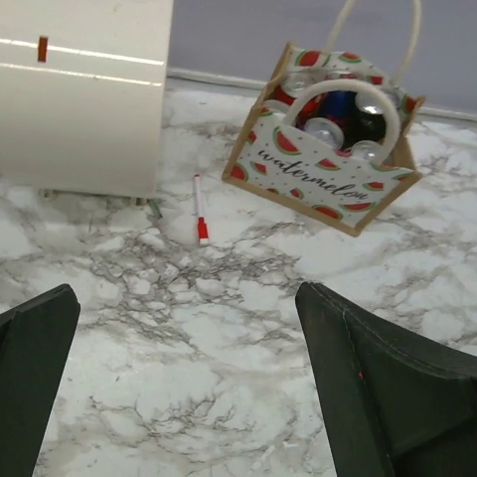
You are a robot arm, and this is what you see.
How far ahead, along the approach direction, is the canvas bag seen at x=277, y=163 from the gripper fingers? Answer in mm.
around 329 mm

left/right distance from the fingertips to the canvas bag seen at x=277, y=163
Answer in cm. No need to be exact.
10 cm right

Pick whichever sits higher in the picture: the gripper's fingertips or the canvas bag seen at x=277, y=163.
the canvas bag seen at x=277, y=163

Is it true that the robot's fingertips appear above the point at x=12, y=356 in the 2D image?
yes

